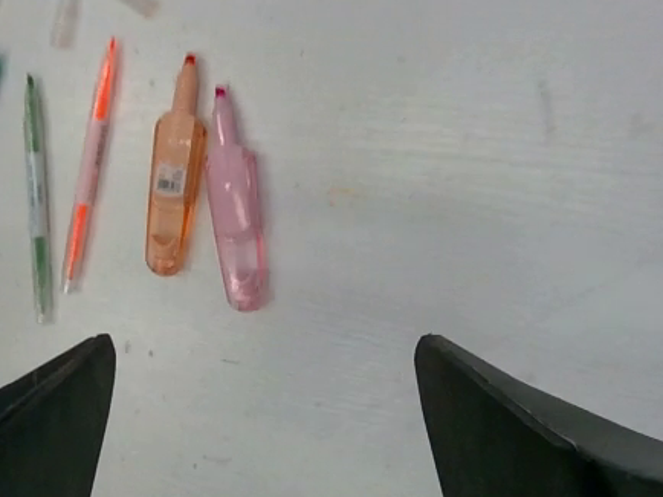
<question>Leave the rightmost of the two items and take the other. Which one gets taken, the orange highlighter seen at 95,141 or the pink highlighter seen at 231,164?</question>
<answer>the orange highlighter</answer>
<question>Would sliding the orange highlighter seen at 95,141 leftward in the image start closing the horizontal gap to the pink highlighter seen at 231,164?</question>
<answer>no</answer>
